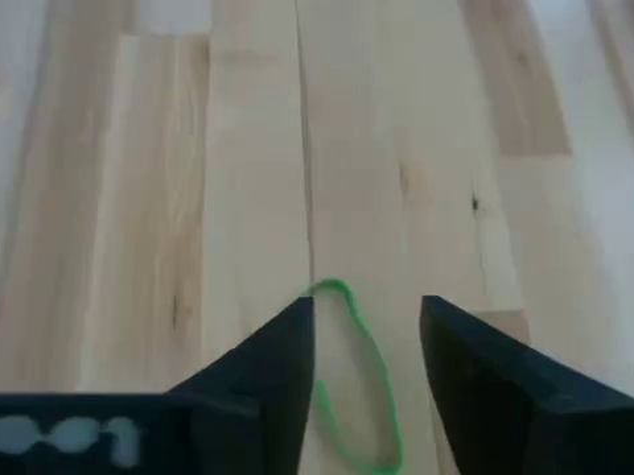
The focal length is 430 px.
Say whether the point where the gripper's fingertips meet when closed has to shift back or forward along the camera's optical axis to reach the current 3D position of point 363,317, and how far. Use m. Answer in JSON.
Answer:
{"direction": "forward", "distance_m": 0.063}

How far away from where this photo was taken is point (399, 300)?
0.576 ft

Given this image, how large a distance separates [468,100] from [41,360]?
0.218m

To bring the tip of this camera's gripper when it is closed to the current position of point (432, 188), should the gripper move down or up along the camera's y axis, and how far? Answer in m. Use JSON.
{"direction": "up", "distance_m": 0.043}

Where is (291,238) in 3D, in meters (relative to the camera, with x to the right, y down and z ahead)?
(-0.011, 0.000, 0.182)

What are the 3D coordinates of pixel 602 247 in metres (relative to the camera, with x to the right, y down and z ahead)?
(0.130, 0.005, 0.189)

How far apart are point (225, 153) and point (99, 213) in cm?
5.8

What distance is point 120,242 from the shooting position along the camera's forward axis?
0.178m

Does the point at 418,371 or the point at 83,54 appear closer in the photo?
the point at 418,371

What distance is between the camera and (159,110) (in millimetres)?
201

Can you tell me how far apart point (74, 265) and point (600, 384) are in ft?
0.587

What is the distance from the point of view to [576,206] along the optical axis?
19.5 centimetres

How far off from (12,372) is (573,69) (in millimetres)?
294

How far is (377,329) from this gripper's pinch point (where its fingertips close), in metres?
0.065

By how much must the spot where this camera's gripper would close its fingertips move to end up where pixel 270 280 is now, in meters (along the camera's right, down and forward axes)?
(-0.033, -0.003, 0.067)

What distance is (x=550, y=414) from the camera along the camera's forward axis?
0.054m

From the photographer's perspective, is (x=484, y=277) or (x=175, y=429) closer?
(x=175, y=429)

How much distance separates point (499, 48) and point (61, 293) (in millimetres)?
240

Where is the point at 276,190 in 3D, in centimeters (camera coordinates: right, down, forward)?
(-1.8, -2.1, 19.0)

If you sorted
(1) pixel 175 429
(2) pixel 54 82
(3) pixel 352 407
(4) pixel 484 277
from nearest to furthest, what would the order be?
(1) pixel 175 429
(3) pixel 352 407
(4) pixel 484 277
(2) pixel 54 82

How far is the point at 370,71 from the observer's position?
215 mm

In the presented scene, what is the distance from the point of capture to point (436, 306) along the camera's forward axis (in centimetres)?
9.8

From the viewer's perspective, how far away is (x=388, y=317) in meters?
0.173

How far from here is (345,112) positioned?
206 mm

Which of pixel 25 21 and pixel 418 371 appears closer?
pixel 418 371

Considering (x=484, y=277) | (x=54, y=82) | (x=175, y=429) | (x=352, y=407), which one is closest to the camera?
(x=175, y=429)

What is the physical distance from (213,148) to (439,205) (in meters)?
0.105
